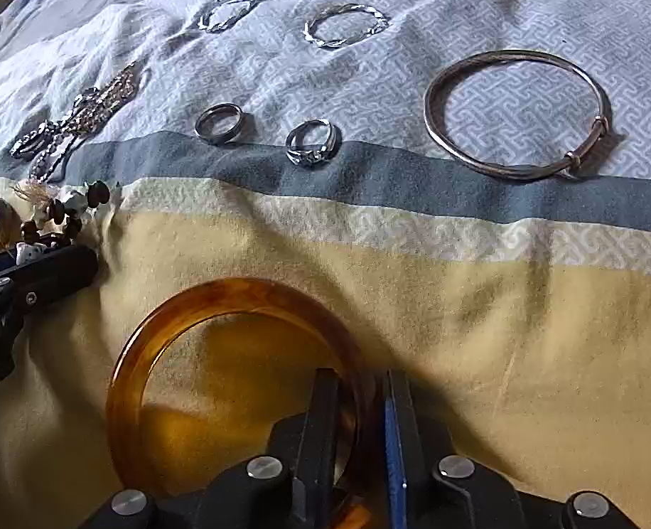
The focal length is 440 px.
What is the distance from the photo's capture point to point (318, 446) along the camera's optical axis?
0.08m

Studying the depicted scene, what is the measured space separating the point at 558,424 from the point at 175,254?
0.12 metres

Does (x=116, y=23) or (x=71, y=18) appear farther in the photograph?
(x=71, y=18)

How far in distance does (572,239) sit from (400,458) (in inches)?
2.98

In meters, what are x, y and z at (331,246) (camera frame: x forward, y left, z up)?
(0.128, -0.002, 0.005)

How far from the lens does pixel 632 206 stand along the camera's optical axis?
0.347 feet

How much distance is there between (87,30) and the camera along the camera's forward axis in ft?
1.03

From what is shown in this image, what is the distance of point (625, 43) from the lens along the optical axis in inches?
5.47

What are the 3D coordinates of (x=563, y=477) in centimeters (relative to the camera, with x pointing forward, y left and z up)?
(7.9, -5.3, -4.8)

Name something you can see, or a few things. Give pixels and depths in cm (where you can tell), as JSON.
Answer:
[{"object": "bed", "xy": [528, 328], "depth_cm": 10.0}, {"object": "amber bangle", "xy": [237, 349]}]

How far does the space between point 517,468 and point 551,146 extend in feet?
0.33

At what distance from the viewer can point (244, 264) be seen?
0.428 feet

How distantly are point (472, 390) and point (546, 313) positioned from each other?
27 millimetres

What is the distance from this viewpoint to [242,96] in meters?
0.18

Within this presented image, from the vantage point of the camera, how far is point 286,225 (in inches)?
5.34

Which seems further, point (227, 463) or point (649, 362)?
point (227, 463)

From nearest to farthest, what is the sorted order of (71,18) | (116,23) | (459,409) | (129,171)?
(459,409) → (129,171) → (116,23) → (71,18)

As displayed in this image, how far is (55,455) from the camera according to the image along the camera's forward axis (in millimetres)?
111
